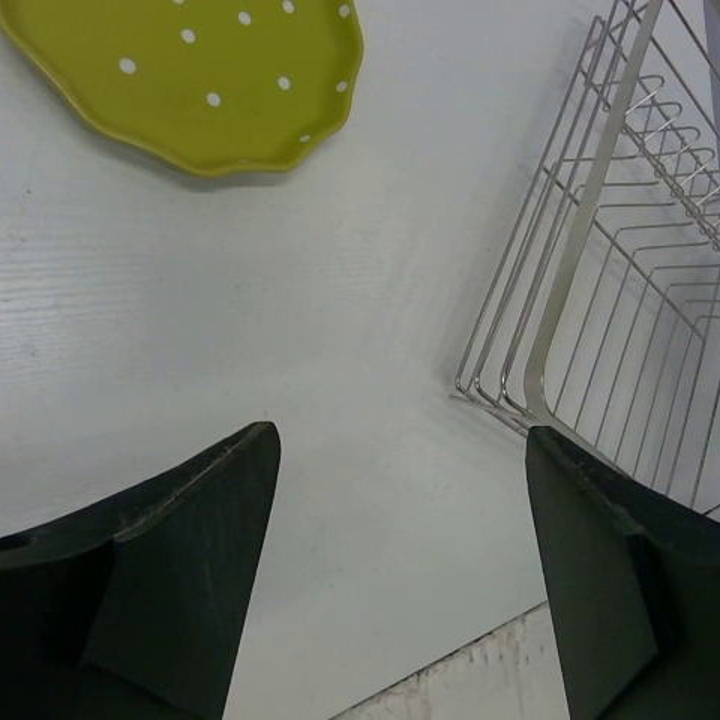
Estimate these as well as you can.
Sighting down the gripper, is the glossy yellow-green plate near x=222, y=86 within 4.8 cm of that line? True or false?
false
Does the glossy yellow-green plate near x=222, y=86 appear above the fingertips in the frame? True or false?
true
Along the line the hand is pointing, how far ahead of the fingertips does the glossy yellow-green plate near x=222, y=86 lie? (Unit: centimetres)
about 24.3 cm
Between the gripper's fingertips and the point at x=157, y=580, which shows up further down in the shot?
the point at x=157, y=580
